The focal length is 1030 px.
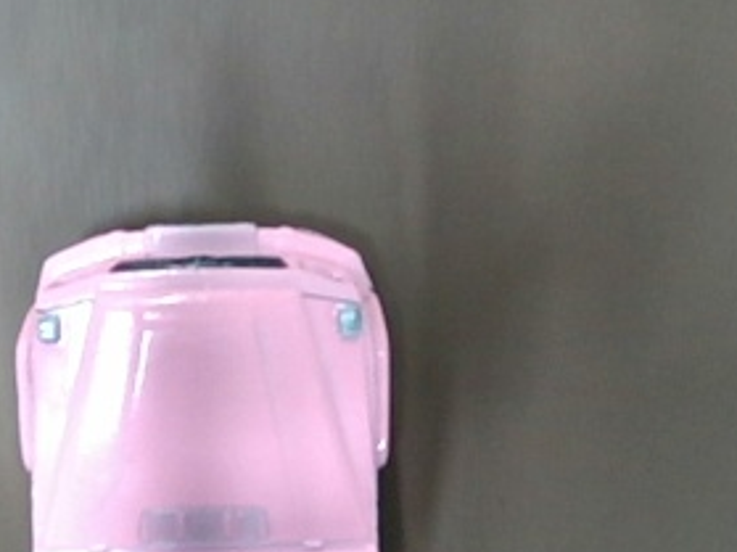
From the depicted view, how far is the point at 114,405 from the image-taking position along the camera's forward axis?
0.122 metres

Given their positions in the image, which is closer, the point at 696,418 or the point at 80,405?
the point at 80,405

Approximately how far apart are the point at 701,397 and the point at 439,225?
0.049 m

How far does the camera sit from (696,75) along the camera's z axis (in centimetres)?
15.2

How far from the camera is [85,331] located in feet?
0.409

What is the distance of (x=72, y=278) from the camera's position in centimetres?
13.4

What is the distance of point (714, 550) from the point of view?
0.547 feet

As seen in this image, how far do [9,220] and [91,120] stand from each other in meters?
0.020

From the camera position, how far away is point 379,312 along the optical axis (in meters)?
0.153

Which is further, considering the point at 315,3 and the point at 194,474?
the point at 315,3

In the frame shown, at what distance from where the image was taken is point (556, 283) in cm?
15.7

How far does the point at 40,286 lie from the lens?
5.79 inches

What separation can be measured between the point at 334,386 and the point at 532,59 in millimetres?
57

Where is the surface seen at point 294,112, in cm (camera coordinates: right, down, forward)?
(-1.1, -2.4, 14.8)

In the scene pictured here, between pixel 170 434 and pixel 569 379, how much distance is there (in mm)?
66

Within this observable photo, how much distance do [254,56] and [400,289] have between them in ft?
0.133

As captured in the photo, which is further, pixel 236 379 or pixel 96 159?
pixel 96 159

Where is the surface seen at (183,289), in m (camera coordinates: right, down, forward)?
(-0.023, 0.002, 0.125)

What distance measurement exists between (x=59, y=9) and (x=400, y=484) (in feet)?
0.289

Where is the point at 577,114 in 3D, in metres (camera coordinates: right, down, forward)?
(0.030, -0.023, 0.151)

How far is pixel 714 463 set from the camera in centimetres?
16.4
